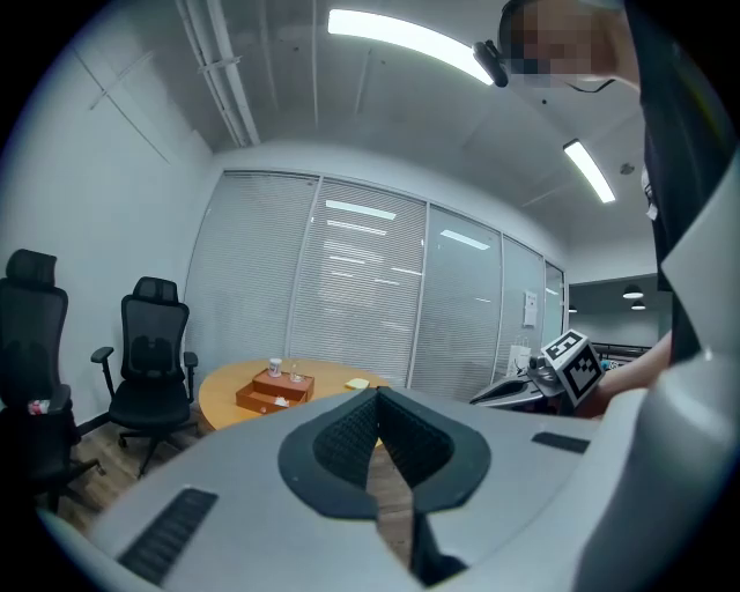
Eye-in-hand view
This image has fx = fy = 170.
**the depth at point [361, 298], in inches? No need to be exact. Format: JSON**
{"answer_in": 57}

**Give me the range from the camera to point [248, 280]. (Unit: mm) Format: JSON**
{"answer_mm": 1277}

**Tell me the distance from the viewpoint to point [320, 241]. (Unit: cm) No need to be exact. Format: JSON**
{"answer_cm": 141}

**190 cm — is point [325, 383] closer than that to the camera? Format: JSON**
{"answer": true}

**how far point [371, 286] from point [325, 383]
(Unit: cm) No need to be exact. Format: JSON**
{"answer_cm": 85}

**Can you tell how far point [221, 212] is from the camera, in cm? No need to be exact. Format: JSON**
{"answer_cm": 125}

